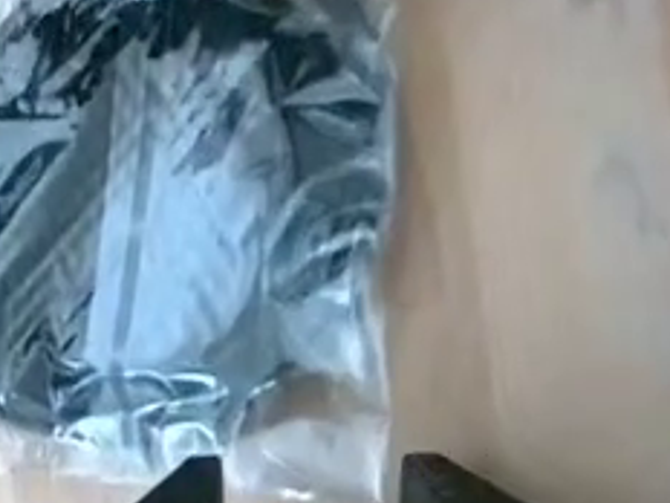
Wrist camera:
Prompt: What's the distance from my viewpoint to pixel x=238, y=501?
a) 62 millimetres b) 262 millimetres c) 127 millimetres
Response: c) 127 millimetres

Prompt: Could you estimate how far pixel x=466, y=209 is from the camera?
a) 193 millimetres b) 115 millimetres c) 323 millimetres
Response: b) 115 millimetres

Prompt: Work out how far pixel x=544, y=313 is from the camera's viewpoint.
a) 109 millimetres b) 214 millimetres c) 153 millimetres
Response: a) 109 millimetres

